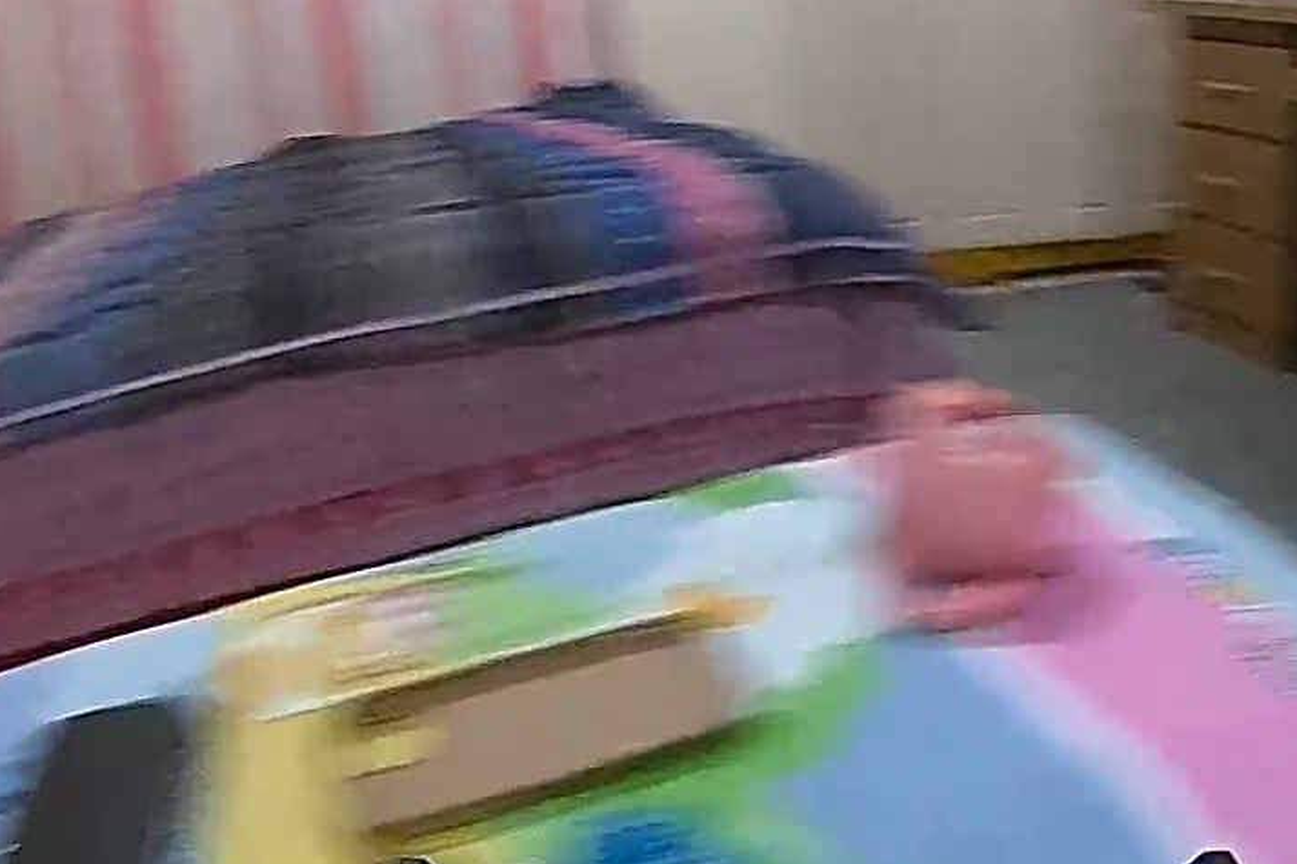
Prompt: Can you confirm whether the pink plush toy is wider than 32 millimetres?
a. Yes b. No
Response: a.

Prompt: To bring the pink plush toy over to the brown card box at (479, 737), does the robot need to move it down or up in the image?
a. up b. down
Response: b.

Prompt: Which direction, right or left, would a robot push the pink plush toy to get it to the brown card box at (479, 737)?
a. right b. left
Response: b.

